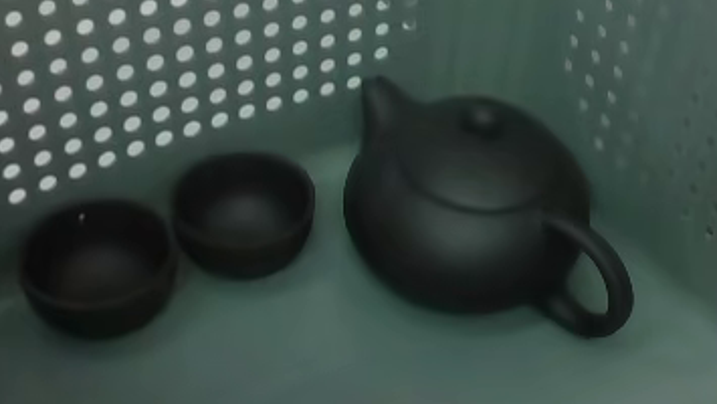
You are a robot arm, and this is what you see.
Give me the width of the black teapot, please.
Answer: 0.081 m
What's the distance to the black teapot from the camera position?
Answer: 0.382 m
